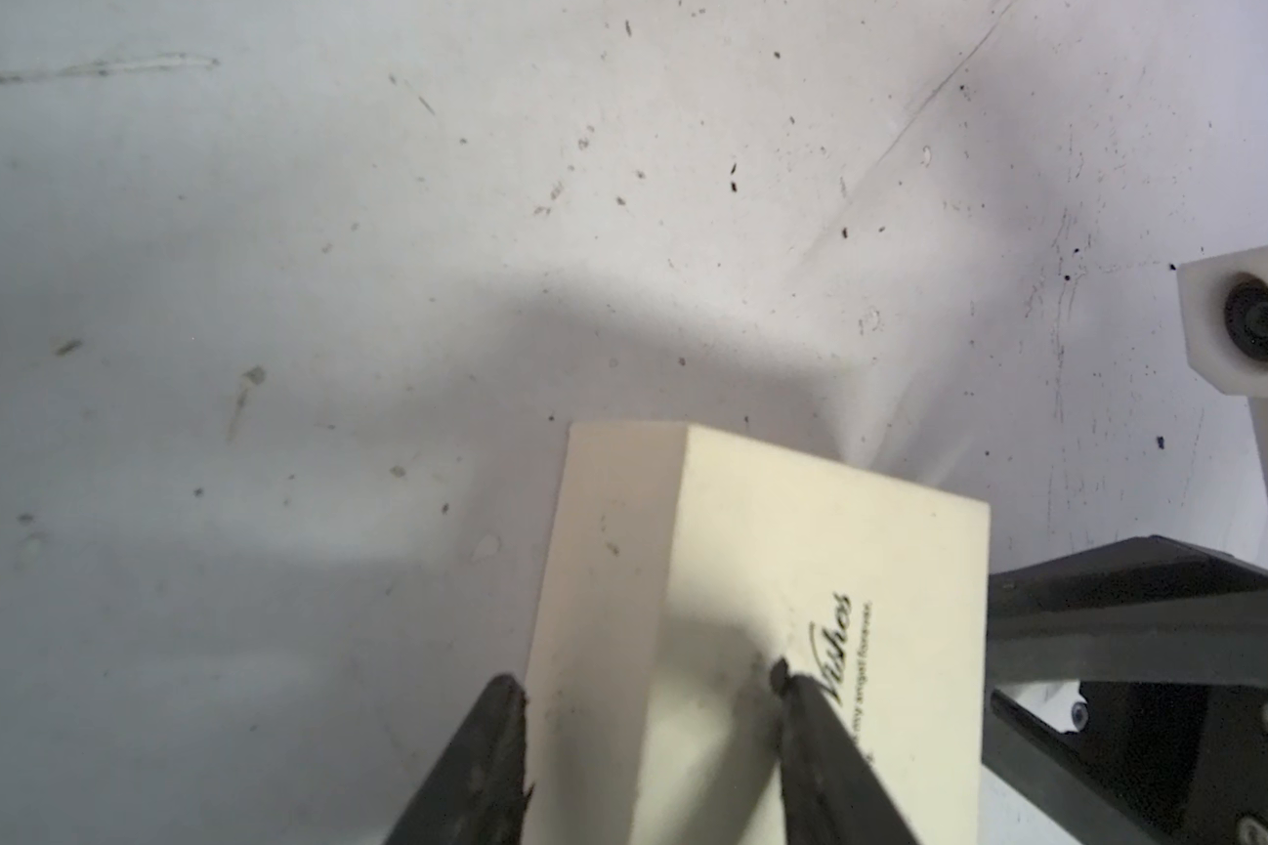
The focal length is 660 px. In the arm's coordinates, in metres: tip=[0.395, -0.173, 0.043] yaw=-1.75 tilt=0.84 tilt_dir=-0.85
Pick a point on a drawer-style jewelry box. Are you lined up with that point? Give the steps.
Drawer-style jewelry box: at (800, 555)
Going straight down, the gripper lands at: (657, 712)
Offset right in the image ≈ 0.020 m
Offset up in the image ≈ 0.020 m
Image right, in the arm's axes = (cos(yaw), sin(yaw)) = (cos(-1.75), sin(-1.75)) = (-0.178, -0.984)
Image up, in the arm's axes = (-sin(yaw), cos(yaw)) = (0.984, -0.178)
Move = offset right × image right + offset up × image up = 0.020 × (-0.178, -0.984) + 0.020 × (0.984, -0.178) = (0.016, -0.023) m
New position = tip + move = (0.395, -0.173) + (0.016, -0.023) = (0.411, -0.196) m
Length of the move = √(0.016² + (-0.023)²) = 0.028 m
Lined up (within 0.02 m)? 0.028 ≥ 0.02, so no
